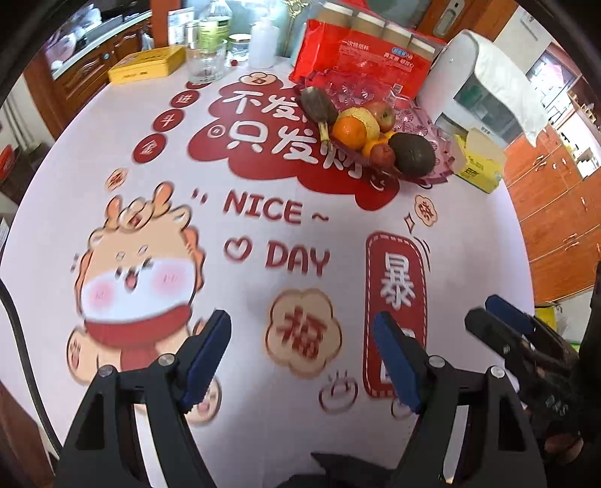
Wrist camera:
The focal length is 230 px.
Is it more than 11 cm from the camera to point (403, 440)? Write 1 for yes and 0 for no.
1

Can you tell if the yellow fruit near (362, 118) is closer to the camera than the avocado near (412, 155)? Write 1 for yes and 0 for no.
0

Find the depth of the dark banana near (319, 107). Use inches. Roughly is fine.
Approx. 8 in.

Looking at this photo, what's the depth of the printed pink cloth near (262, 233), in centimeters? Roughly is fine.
Approx. 25 cm.

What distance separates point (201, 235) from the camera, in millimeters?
Approx. 239 mm.

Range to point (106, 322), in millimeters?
Approx. 181 mm.

